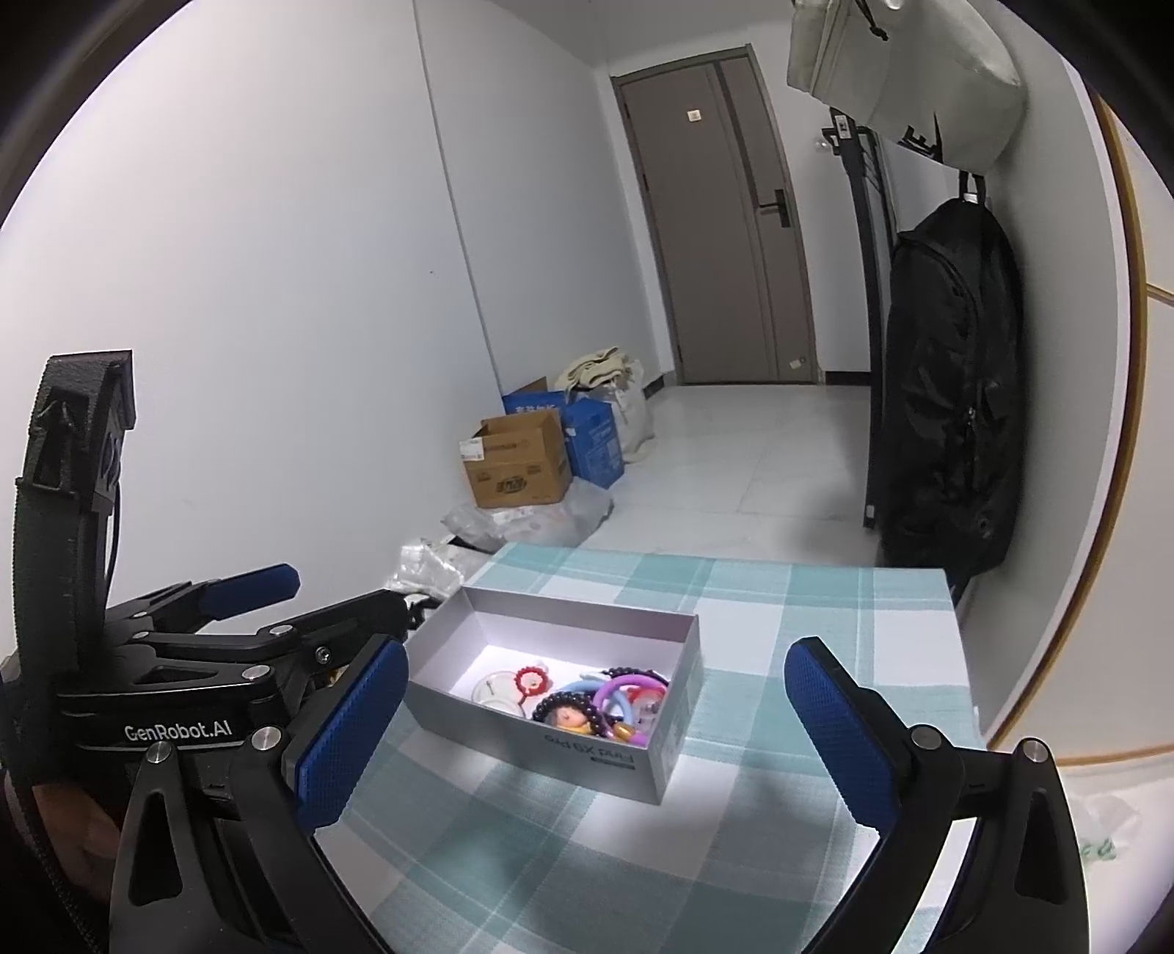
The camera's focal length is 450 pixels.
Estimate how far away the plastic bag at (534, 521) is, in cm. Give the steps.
Real size: about 45.1 cm
Edge pixels: (462, 539), (612, 503)
Size in pixels = sqrt((612 - 462)^2 + (539 - 503)^2) = 154 px
Depth = focal length * real size / size in pixels = 450 * 45.1 / 154 = 131.8 cm
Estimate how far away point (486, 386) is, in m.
1.39
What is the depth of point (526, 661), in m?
0.33
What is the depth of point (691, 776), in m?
0.22
